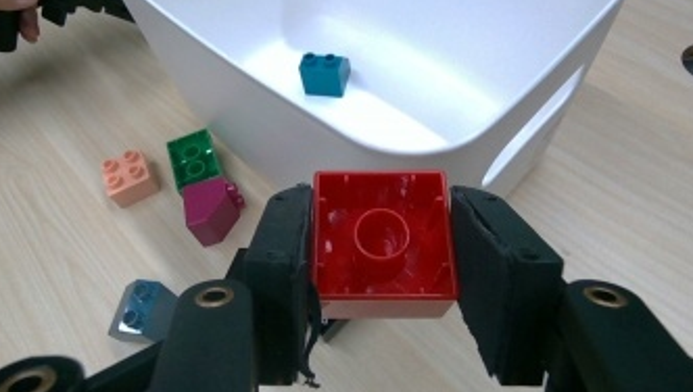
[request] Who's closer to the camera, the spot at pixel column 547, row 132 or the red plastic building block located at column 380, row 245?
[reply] The red plastic building block located at column 380, row 245.
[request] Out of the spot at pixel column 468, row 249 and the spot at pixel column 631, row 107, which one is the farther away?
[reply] The spot at pixel column 631, row 107.
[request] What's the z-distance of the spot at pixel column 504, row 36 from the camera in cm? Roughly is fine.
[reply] Approximately 30 cm.
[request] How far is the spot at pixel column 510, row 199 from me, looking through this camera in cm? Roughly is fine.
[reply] Approximately 31 cm.
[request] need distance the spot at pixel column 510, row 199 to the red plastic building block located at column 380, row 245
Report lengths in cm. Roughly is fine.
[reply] Approximately 23 cm.
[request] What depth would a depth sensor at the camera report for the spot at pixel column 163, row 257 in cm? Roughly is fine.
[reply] Approximately 31 cm.
